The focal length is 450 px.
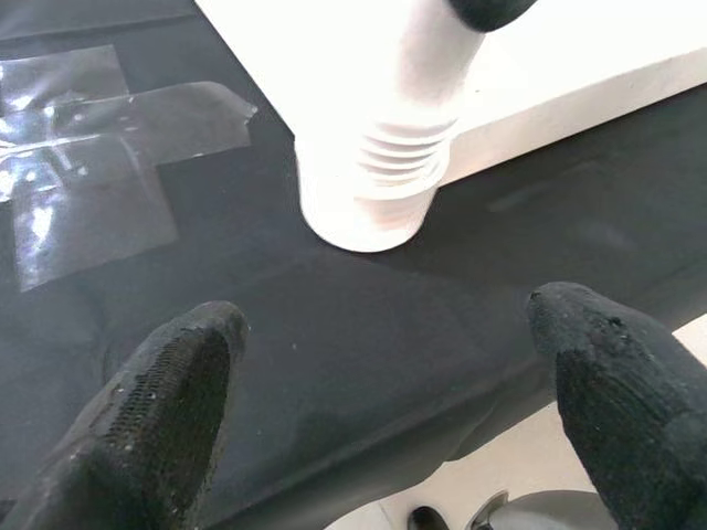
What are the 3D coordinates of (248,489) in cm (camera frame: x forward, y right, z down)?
(16.7, -4.1, 8.3)

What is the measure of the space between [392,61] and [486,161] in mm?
133

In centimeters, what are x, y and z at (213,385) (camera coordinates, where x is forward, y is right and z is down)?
(8.1, -2.6, 2.1)

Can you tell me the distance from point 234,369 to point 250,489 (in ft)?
0.320

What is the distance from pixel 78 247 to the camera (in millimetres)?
211

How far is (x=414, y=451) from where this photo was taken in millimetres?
186

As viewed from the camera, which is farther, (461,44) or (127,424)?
(461,44)

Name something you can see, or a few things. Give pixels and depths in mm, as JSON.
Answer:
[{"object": "round socket", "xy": [354, 226], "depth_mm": 205}]

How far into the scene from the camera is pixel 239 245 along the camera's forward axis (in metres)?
0.217

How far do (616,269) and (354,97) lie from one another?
16.6 cm

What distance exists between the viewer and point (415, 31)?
121mm

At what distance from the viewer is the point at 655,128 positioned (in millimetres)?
294

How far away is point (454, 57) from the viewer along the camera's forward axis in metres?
0.128

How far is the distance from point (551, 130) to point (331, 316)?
0.168 metres

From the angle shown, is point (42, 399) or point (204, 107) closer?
point (42, 399)

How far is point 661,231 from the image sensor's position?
0.808 ft

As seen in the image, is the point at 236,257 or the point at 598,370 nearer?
the point at 598,370

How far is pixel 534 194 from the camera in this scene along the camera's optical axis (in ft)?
0.810
